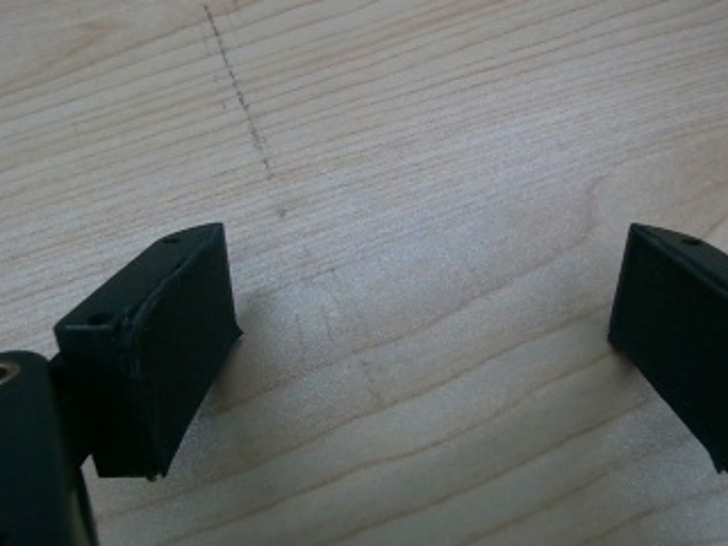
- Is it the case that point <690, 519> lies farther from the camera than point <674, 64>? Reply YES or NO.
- NO.
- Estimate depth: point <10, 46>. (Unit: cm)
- 13.9 cm.
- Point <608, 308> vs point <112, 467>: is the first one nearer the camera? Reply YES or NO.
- NO.
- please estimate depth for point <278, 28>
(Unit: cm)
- 13.8 cm.
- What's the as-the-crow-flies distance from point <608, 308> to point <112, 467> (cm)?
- 9.3 cm.
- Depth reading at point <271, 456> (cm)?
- 9.3 cm.
